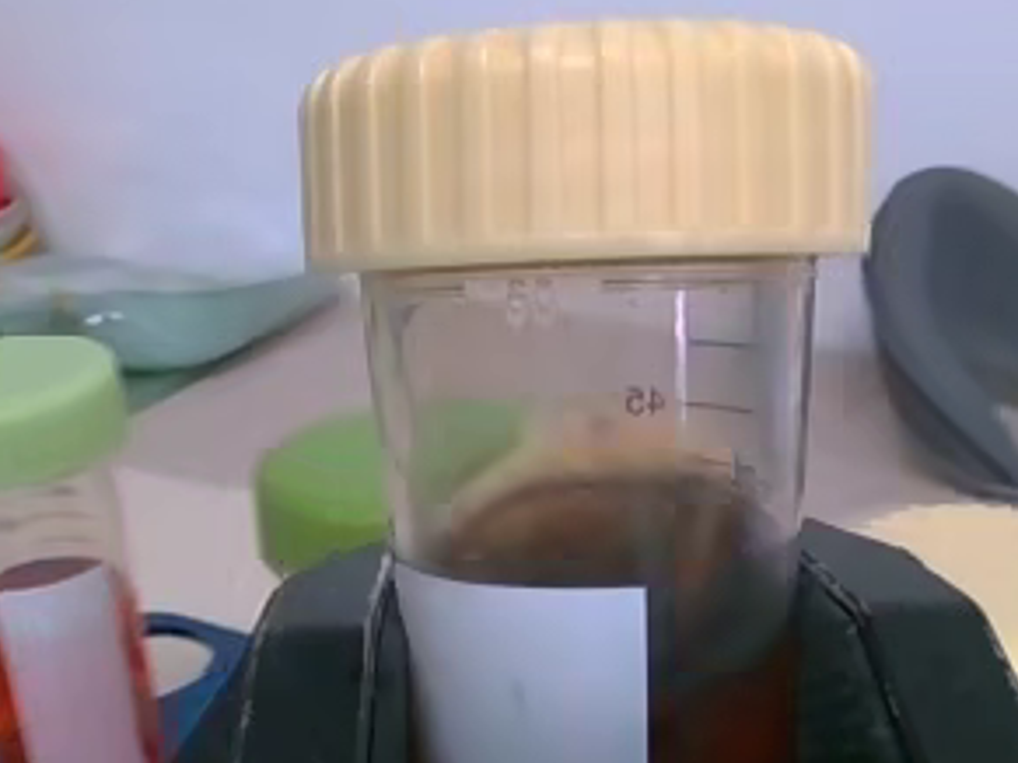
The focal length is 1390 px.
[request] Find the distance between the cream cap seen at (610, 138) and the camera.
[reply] Roughly 6.8 centimeters.
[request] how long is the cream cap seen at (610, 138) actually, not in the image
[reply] close to 3.1 centimeters
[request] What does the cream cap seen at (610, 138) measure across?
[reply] 1.2 centimeters, roughly.
